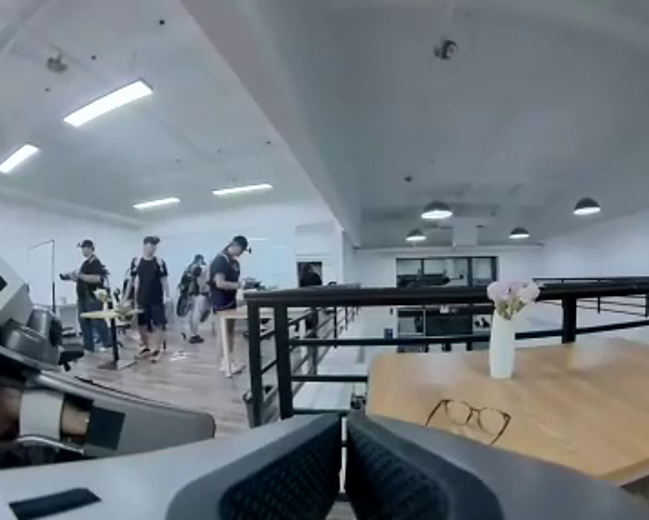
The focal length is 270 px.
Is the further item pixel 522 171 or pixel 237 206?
pixel 237 206

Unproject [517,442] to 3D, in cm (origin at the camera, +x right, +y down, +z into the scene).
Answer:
(33.5, 32.0, 35.6)

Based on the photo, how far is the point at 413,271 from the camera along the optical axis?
22.231ft

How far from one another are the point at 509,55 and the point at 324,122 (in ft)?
6.92

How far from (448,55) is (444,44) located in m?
0.10

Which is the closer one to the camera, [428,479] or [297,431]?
[428,479]

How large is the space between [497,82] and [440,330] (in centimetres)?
552.7

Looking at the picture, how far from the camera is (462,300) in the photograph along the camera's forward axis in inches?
42.76

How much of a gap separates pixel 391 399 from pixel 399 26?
273.0cm

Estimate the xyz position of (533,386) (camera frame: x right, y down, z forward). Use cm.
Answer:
(55.0, 33.0, 56.6)

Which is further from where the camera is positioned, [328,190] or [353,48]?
[328,190]

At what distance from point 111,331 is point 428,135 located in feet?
16.84

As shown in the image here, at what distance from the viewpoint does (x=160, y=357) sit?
3594 millimetres

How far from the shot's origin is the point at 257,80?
141.9cm

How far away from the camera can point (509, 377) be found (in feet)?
2.15

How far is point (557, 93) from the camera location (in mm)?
2505

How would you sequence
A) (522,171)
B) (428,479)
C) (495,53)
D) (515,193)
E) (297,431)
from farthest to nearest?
1. (515,193)
2. (522,171)
3. (495,53)
4. (297,431)
5. (428,479)

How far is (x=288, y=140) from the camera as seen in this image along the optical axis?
211.1 centimetres

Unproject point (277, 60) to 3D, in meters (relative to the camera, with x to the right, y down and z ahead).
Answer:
(-0.275, -1.108, 1.359)

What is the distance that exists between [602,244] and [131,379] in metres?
7.99

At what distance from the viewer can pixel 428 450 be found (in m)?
0.07

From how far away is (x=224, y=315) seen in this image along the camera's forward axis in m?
2.88

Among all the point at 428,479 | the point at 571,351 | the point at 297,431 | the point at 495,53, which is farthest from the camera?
the point at 495,53
